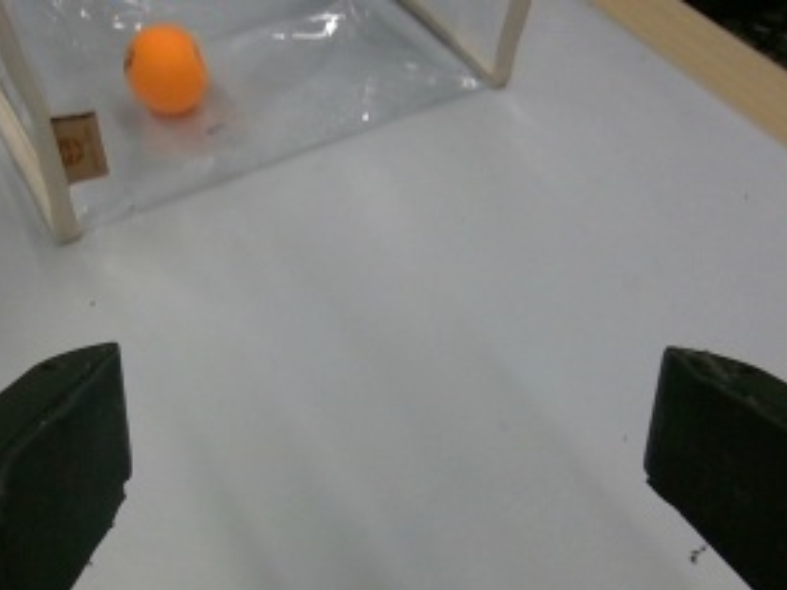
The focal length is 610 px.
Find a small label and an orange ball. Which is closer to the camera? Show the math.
Small label: at (77, 133), depth: about 23.2 cm
Orange ball: at (164, 63), depth: about 29.8 cm
Depths: 23.2 < 29.8
Closer to the camera: small label
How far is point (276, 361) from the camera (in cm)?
24.1
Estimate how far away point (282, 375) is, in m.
0.238
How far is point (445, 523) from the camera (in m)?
0.211
